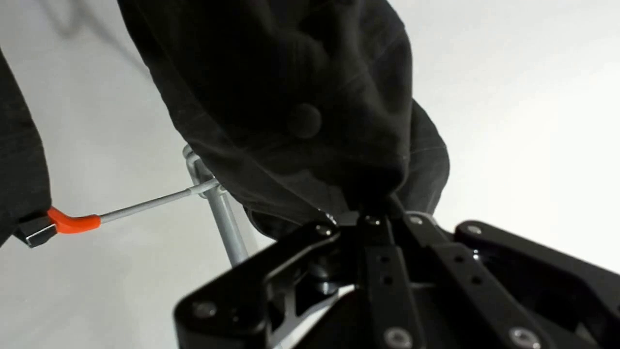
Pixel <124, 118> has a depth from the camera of 725 millimetres.
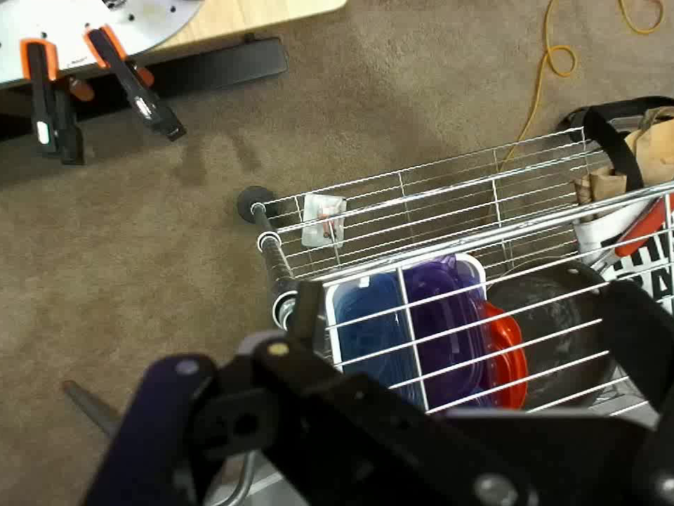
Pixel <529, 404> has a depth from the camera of 731 millimetres.
